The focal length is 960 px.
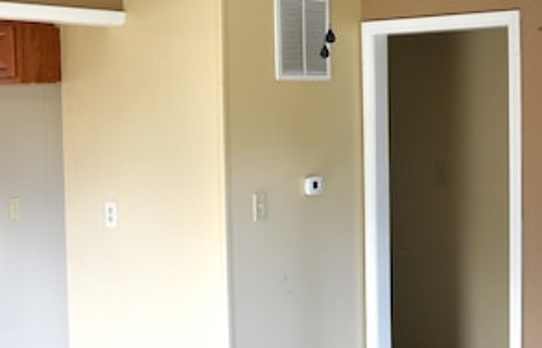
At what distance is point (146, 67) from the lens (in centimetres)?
428

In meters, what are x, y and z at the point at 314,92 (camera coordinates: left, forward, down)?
(-0.20, 4.57, -0.38)

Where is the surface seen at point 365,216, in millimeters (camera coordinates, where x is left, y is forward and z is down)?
(-482, 4901, 217)

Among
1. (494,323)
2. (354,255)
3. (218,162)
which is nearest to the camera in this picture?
(218,162)

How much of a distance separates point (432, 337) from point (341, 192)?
1.81 meters

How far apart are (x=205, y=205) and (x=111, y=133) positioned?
2.12ft

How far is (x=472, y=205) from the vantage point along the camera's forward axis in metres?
5.95

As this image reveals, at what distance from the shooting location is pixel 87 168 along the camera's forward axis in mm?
4559

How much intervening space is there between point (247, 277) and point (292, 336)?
17.8 inches

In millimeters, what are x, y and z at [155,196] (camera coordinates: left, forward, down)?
(512, 4278, 99)

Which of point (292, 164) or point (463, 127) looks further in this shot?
point (463, 127)

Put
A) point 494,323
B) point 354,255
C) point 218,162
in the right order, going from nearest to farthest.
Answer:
point 218,162
point 354,255
point 494,323

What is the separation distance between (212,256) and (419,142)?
2454 mm

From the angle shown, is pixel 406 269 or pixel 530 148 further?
pixel 406 269

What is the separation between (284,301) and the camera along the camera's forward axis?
4.38m

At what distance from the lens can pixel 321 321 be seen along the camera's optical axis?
462 cm

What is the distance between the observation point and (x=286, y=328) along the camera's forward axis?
14.4 feet

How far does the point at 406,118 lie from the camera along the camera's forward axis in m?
6.19

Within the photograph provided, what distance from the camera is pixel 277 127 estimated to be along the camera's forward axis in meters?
4.33

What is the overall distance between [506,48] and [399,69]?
0.71 metres

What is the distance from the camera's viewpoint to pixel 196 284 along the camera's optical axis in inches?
164

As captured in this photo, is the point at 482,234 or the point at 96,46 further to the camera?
the point at 482,234

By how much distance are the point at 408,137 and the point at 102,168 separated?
241cm
